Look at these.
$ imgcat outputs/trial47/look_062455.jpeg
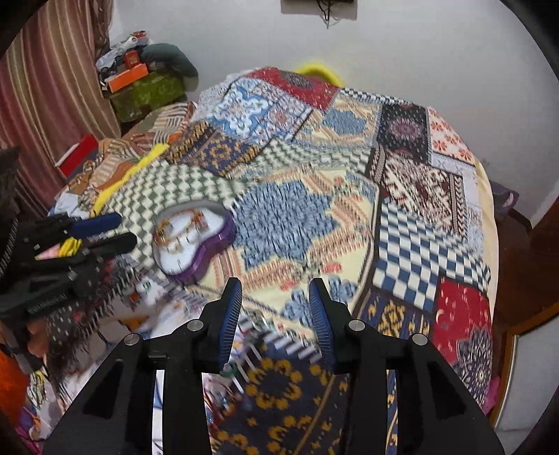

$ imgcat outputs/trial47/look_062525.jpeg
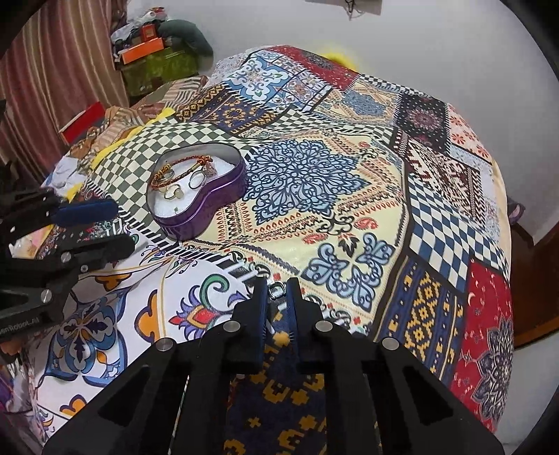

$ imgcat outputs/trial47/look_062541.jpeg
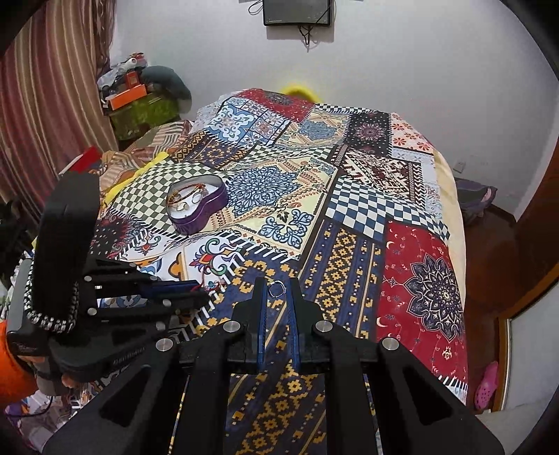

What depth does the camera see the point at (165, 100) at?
52.2 inches

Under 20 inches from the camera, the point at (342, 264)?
yes

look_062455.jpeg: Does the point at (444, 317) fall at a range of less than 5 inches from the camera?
no

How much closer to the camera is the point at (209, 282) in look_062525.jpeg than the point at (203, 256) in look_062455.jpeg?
3.7 inches

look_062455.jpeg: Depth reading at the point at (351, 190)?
10.1 inches

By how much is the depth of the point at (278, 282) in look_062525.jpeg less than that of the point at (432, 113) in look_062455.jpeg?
11.5 inches

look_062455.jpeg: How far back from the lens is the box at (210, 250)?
8.8 inches

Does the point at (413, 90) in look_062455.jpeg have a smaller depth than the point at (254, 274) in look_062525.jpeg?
no

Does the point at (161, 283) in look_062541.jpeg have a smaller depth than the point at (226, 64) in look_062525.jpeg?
yes

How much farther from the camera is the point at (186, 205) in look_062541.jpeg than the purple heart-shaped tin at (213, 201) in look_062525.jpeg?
4.8 inches

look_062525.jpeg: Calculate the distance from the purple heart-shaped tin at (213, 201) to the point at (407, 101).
23.3 inches

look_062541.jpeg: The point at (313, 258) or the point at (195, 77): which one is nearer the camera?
the point at (313, 258)

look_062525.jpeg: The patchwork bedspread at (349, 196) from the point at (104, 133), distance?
35.7 inches

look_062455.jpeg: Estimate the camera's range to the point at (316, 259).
7.7 inches

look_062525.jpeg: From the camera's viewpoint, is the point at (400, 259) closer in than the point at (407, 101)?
yes

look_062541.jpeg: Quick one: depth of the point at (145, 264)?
10.3 inches

